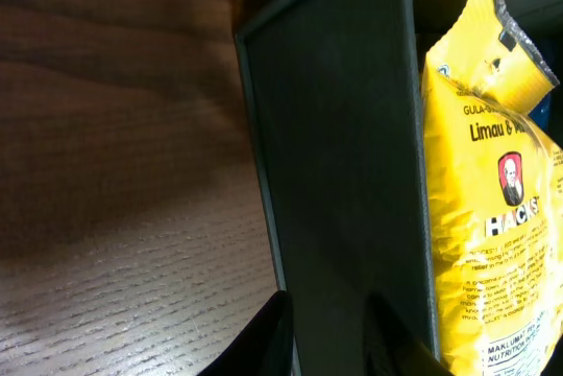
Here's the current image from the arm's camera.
Query: What distance along the pointing axis separates the jaws from the yellow packet? (in centimeters)
Result: Still 2.3 cm.
Query: lateral/vertical alignment correction for the yellow packet
(in centimeters)
Result: Just 6.2 cm to the right and 1.4 cm up.
